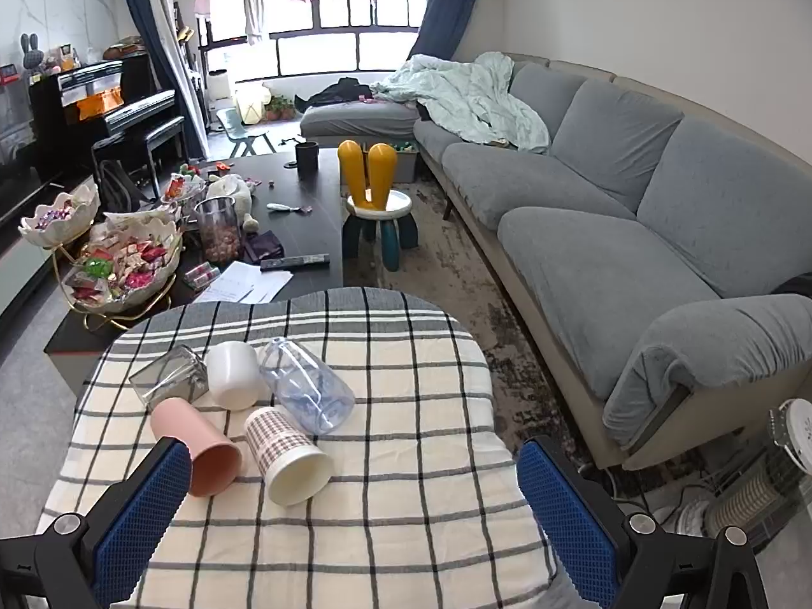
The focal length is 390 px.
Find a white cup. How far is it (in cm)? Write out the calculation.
Pixel: (234, 373)
Endpoints: (208, 385), (260, 366)
Span in the image = √((260 − 208)² + (385 − 366)²) = 55 px
True span ≈ 6.8 cm
Distance from the camera = focal length × true span / span in the image = 390 × 6.8 / 55 = 48.2 cm
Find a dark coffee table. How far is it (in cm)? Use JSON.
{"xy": [311, 195], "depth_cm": 123.2}
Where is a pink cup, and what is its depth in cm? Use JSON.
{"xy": [199, 451], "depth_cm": 35.0}
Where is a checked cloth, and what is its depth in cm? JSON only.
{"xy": [349, 559], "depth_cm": 33.6}
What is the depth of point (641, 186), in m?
1.150
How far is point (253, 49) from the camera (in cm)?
369.9
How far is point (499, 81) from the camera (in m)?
2.064
